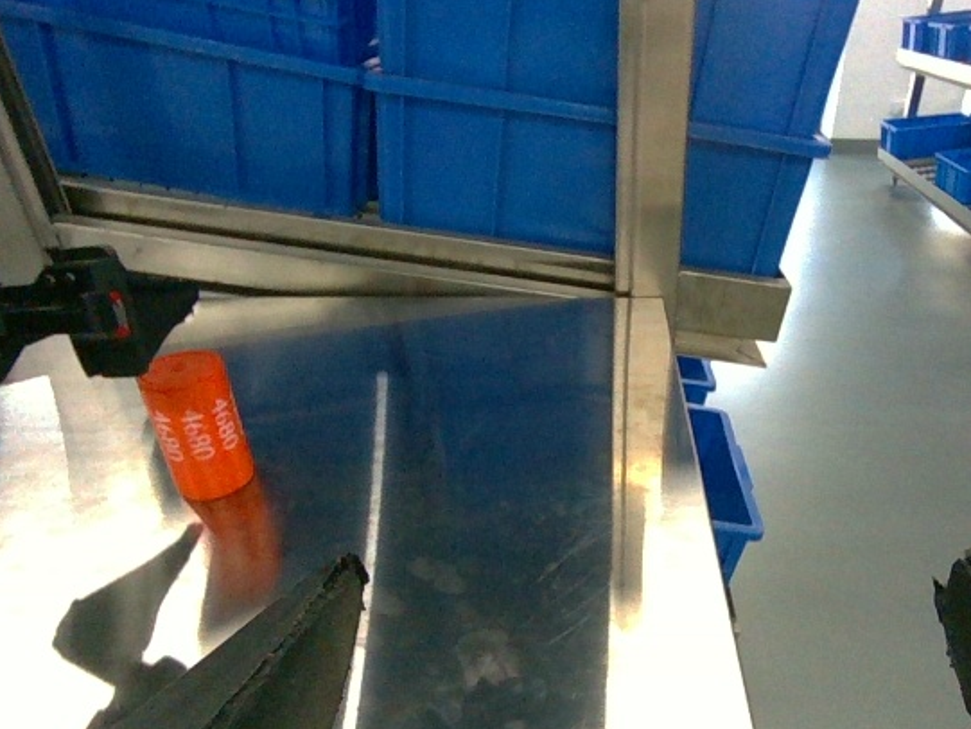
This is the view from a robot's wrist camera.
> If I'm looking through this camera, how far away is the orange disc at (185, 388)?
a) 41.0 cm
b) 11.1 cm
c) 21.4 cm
a
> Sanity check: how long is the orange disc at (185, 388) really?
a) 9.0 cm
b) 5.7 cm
a
